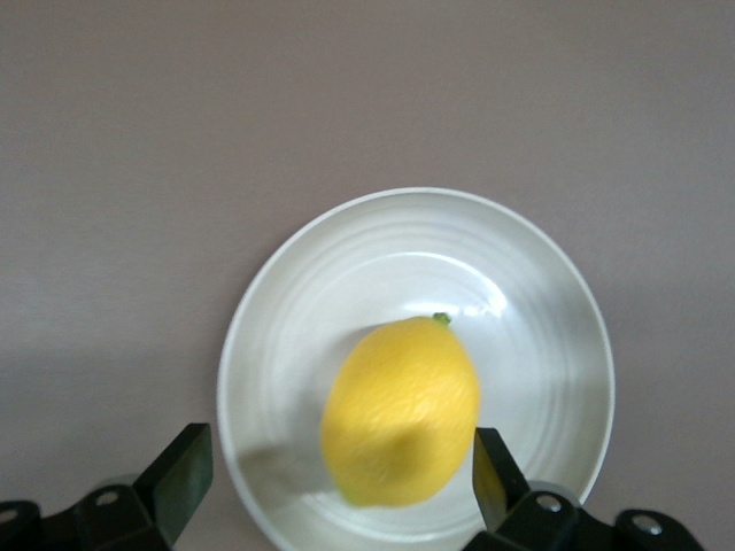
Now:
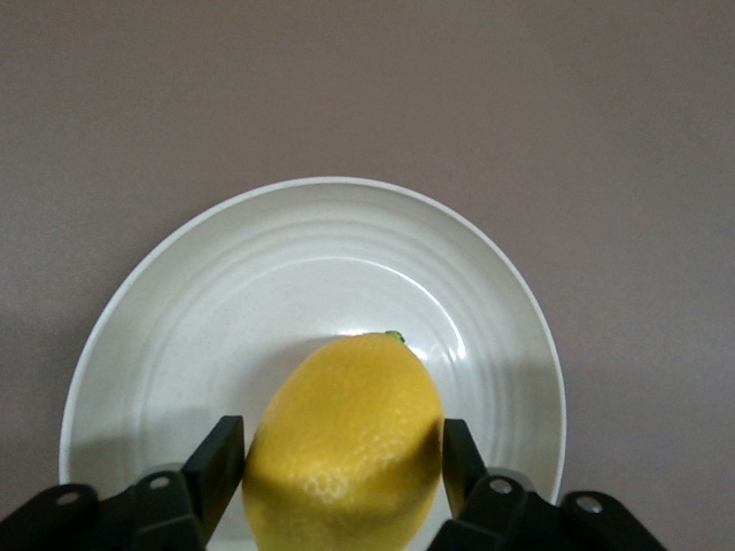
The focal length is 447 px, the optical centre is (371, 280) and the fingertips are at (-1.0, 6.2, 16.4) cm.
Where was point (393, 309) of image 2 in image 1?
[443, 286]
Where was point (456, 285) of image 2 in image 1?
[492, 254]
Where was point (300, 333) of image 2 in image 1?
[372, 323]
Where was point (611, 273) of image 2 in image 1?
[637, 209]
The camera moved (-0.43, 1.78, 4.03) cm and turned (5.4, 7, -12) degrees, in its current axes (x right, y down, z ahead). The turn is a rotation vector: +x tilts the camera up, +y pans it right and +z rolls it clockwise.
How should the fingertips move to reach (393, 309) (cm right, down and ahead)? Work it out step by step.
In image 1: (443, 286)
Lens distortion: small
Corrected for the turn = (443, 286) rotated by (-5.4, -7, 12) degrees = (381, 337)
Parallax in y = 337 - 309 = 28 px
Pixels from centre = 337 - 280 = 57 px
Depth = (focal length · move down - pixels from centre · move ahead) / parallax = (447 · 1.78 - 57 · 4.03) / 28 = (795.66 - 229.71) / 28 = 565.95 / 28 = 20.2 cm
Right of the camera = (x - centre x) · depth / focal length = (393 - 371) · 20.2 / 447 = 1.0 cm
Down from the camera = (y - centre y) · depth / focal length = (309 - 280) · 20.2 / 447 = 1.3 cm
Offset = (right, down, depth) - fingertips = (1.0, 1.3, 20.2) - (-1.0, 6.2, 16.4) = (2.0, -4.9, 3.8) cm
Would the fingertips close on that exact spot? no
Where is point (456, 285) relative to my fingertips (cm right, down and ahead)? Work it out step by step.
In image 1: (492, 254)
Lens distortion: small
Corrected for the turn = (492, 254) rotated by (-5.4, -7, 12) degrees = (434, 316)
Parallax in y = 316 - 285 = 31 px
Pixels from centre = 316 - 280 = 36 px
Depth = (focal length · move down - pixels from centre · move ahead) / parallax = (447 · 1.78 - 36 · 4.03) / 31 = (795.66 - 145.08) / 31 = 650.58 / 31 = 21.0 cm
Right of the camera = (x - centre x) · depth / focal length = (456 - 371) · 21.0 / 447 = 4.0 cm
Down from the camera = (y - centre y) · depth / focal length = (285 - 280) · 21.0 / 447 = 0.2 cm
Offset = (right, down, depth) - fingertips = (4.0, 0.2, 21.0) - (-1.0, 6.2, 16.4) = (5.0, -6.0, 4.6) cm
Would the fingertips close on that exact spot? no
